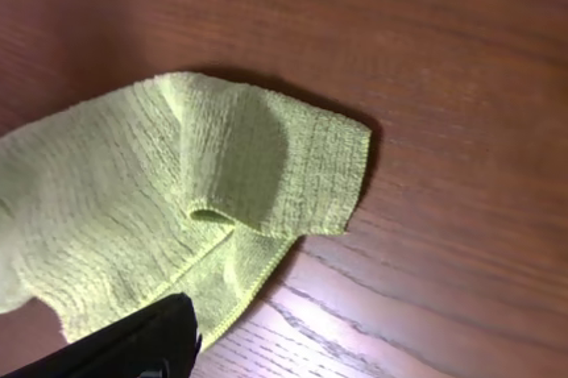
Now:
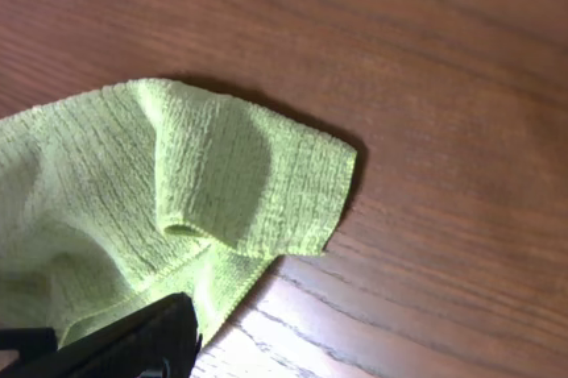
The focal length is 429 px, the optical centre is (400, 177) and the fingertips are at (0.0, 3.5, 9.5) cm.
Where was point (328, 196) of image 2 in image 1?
[345, 175]
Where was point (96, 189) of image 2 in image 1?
[134, 181]
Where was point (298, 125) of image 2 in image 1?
[313, 109]
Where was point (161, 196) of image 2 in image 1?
[186, 184]
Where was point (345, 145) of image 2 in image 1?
[359, 125]
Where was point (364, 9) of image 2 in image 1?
out of view
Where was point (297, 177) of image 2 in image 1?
[313, 158]
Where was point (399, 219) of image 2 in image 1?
[417, 193]
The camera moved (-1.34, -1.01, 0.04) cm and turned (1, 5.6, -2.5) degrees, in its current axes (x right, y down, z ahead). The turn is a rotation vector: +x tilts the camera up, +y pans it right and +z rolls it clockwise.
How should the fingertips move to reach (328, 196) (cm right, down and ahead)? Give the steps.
Match in image 1: (345, 175)
Lens distortion: small
Without the rotation = (345, 175) rotated by (-1, -5.6, 2.5) degrees = (302, 179)
Shift in x = 302 - 328 = -26 px
Pixels from centre = 302 - 400 = -98 px
Depth = (focal length · move right - pixels from centre · move ahead) / shift = (429 · (-1.34) - (-98) · 0.04) / (-26) = (-574.86 - (-3.92)) / (-26) = -570.94 / (-26) = 22.0 cm
Right of the camera = (x - centre x) · depth / focal length = (328 - 400) · 22.0 / 429 = -3.7 cm
Down from the camera = (y - centre y) · depth / focal length = (196 - 177) · 22.0 / 429 = 1.0 cm
From the fingertips = (right, down, depth) - fingertips = (-3.7, 1.0, 22.0) - (0.0, 3.5, 9.5) = (-3.7, -2.5, 12.5) cm
If I closed now, would that point be between the fingertips? no
